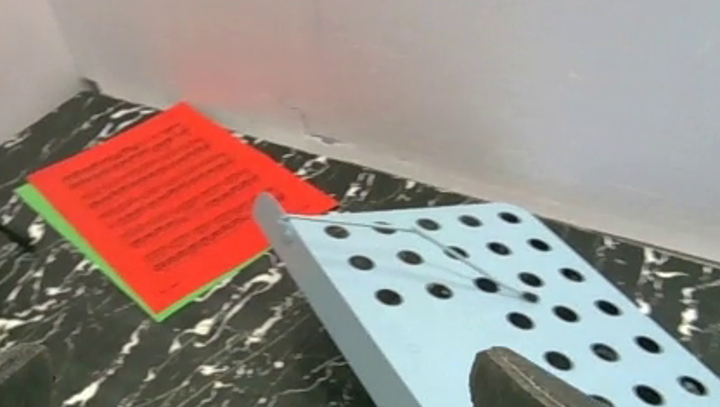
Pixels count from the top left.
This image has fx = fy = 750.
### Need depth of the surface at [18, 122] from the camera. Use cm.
92.7 cm

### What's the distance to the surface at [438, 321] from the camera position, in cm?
51.2 cm

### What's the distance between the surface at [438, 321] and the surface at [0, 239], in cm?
47.0 cm

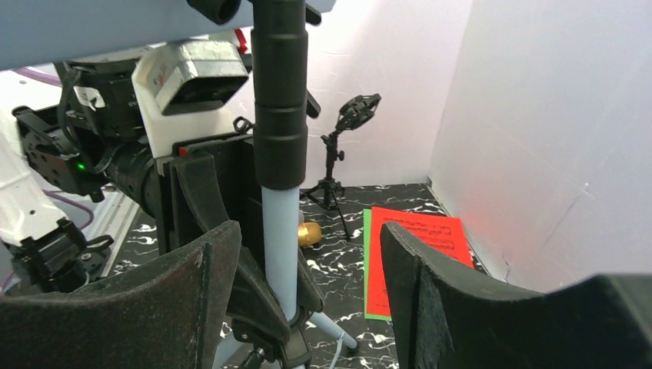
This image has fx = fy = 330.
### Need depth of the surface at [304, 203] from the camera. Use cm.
79.8 cm

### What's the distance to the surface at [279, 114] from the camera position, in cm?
13.7 cm

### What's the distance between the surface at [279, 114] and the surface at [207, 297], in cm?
7.4 cm

